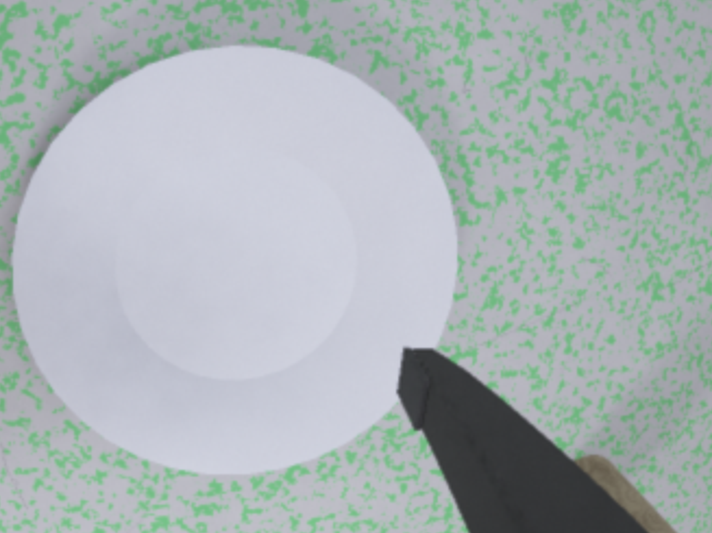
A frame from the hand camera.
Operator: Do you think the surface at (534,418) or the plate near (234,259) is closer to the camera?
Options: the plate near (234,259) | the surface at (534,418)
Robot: the plate near (234,259)
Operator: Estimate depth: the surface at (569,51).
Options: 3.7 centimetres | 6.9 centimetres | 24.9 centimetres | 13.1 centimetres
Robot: 24.9 centimetres
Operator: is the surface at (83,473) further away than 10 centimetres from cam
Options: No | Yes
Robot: Yes
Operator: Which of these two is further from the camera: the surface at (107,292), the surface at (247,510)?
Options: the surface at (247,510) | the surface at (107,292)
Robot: the surface at (247,510)
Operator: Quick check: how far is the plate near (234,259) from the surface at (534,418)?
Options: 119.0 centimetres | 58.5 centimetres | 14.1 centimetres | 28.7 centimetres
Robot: 14.1 centimetres
